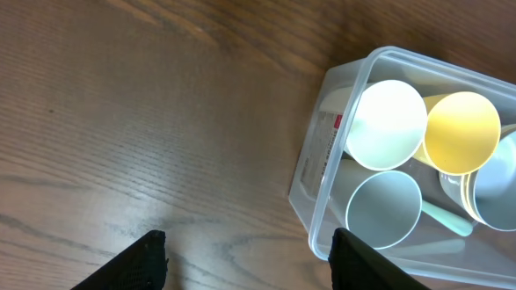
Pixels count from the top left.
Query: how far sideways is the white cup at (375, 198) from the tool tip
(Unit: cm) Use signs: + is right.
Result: 14
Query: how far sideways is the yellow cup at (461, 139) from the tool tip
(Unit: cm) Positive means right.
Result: 21
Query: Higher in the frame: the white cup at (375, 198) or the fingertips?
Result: The white cup at (375, 198).
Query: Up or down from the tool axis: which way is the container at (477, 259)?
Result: down
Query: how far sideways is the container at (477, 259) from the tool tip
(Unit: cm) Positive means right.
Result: 29
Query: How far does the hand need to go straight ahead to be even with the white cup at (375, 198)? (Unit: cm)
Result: 17
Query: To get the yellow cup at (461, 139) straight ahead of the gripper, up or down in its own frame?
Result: down
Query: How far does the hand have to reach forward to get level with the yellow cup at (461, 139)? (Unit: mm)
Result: 173
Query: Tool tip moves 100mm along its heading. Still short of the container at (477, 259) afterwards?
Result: Yes.
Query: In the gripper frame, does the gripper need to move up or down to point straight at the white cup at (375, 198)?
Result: down
